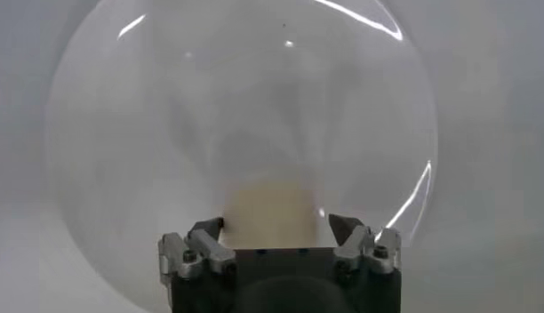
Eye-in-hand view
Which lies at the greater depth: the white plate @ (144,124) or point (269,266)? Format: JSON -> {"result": "white plate @ (144,124)"}
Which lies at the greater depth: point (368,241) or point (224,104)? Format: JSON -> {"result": "point (224,104)"}
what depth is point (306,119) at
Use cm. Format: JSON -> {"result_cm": 26.4}
